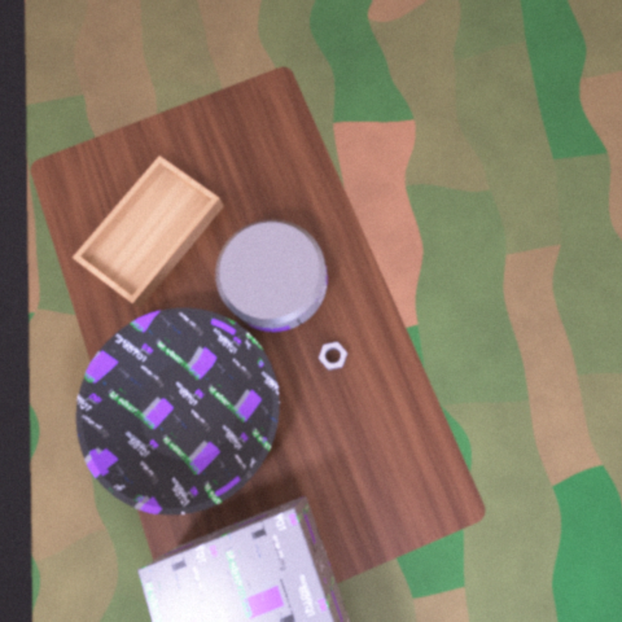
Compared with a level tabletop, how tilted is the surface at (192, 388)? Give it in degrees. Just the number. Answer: 0
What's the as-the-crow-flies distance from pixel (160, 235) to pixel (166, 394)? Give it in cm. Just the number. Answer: 13.3
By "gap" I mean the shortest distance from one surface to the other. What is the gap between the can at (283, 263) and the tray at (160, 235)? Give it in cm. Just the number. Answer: 3.4
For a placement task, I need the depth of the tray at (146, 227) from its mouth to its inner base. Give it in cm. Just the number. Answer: 1.3
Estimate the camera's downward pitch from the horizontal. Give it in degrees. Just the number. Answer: 77
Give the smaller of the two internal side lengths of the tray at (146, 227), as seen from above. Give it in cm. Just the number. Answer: 5.6
